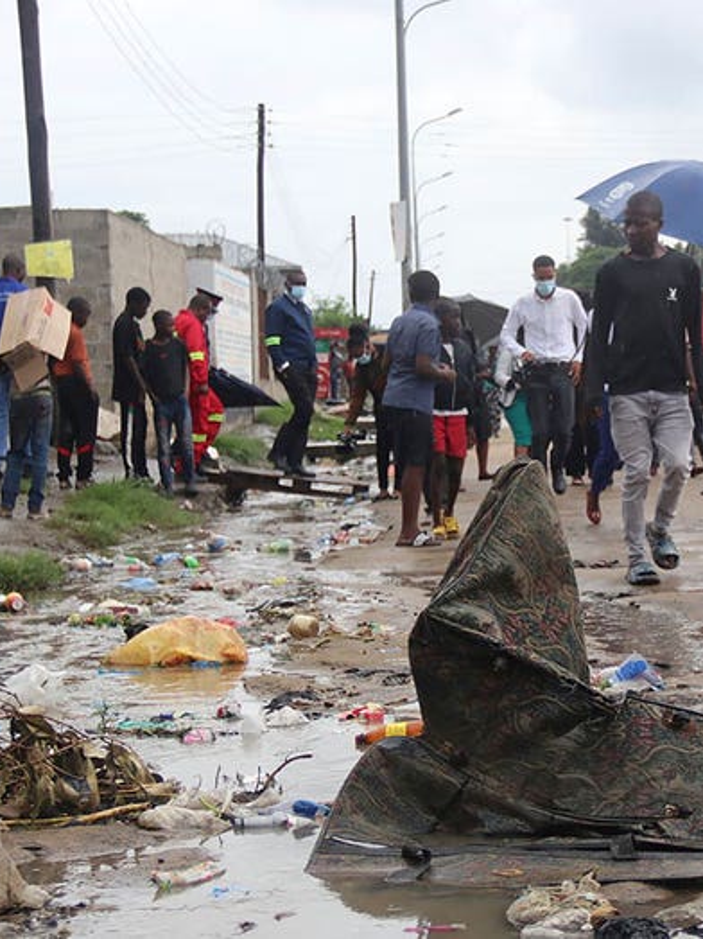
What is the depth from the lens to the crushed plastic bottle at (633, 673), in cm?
539.8
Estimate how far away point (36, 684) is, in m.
5.494
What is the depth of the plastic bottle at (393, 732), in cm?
475.0
